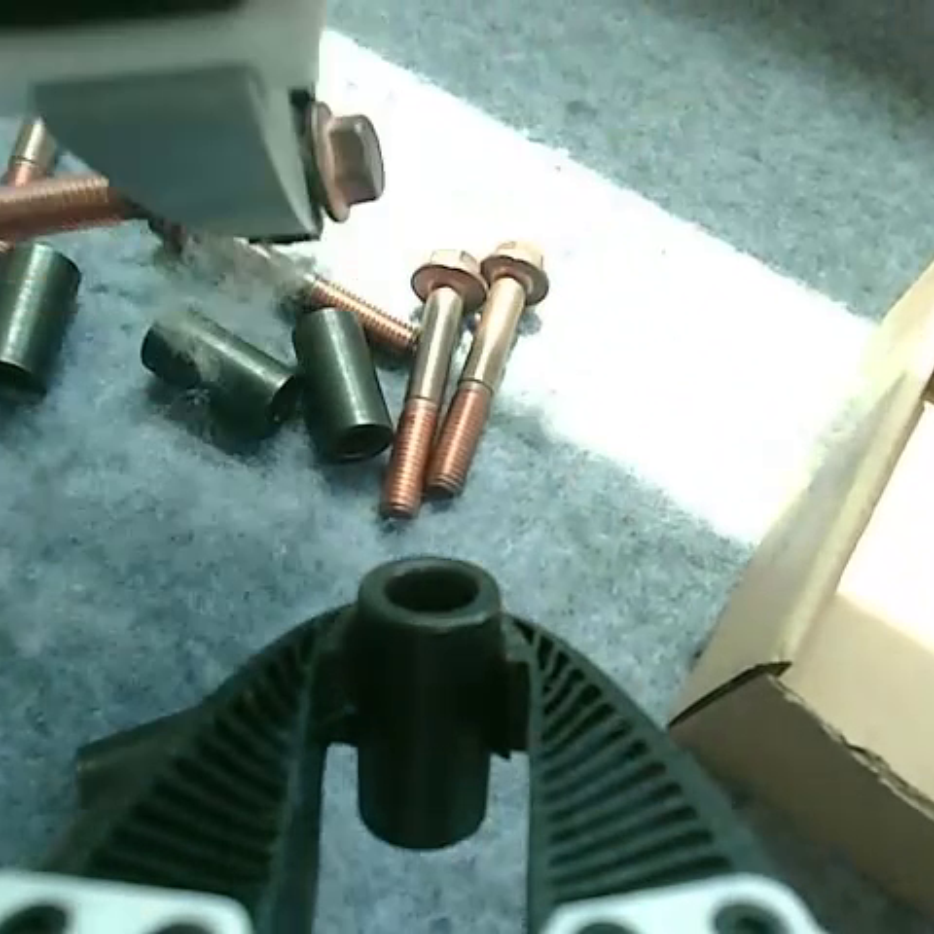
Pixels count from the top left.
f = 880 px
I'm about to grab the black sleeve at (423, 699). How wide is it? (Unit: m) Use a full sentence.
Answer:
The black sleeve at (423, 699) is approximately 0.02 meters in width.
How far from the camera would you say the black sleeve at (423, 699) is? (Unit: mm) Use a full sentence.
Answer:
The estimated depth of the black sleeve at (423, 699) from the camera is 109 millimeters.
